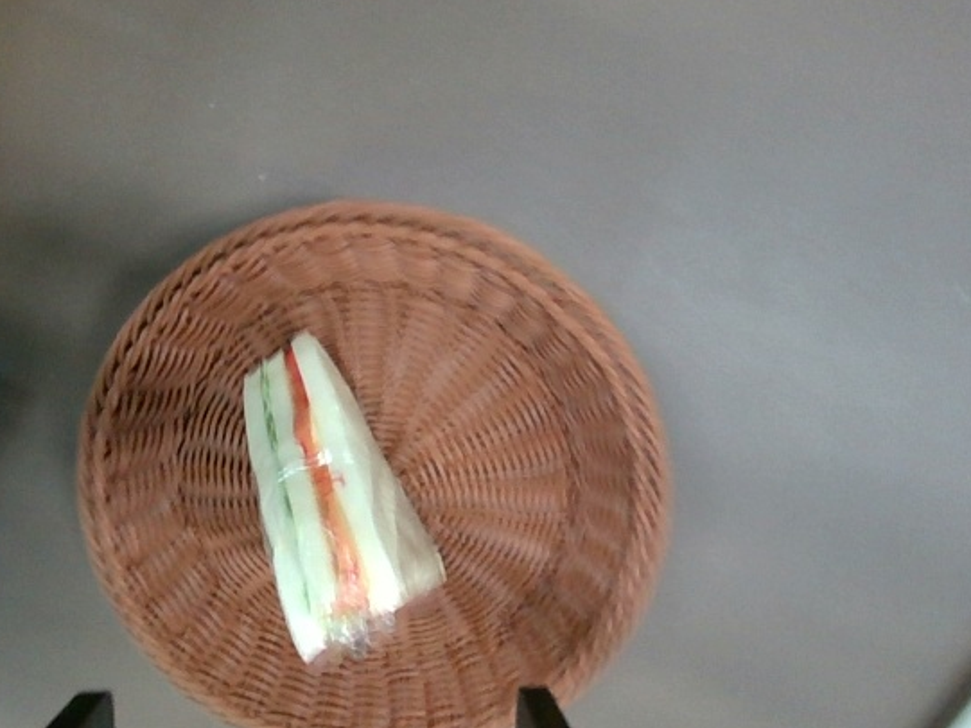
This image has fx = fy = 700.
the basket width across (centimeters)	28.8
